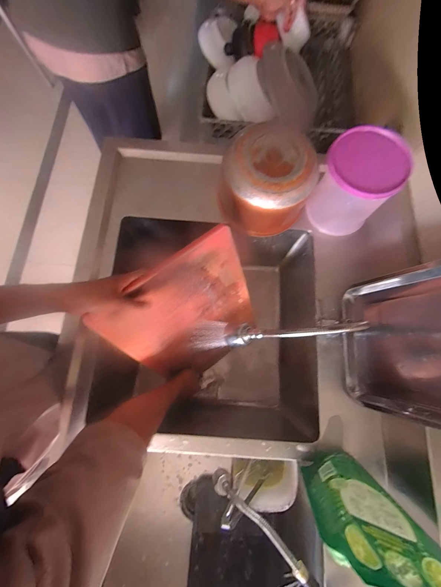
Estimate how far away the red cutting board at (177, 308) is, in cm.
57.4
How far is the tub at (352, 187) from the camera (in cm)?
52.2
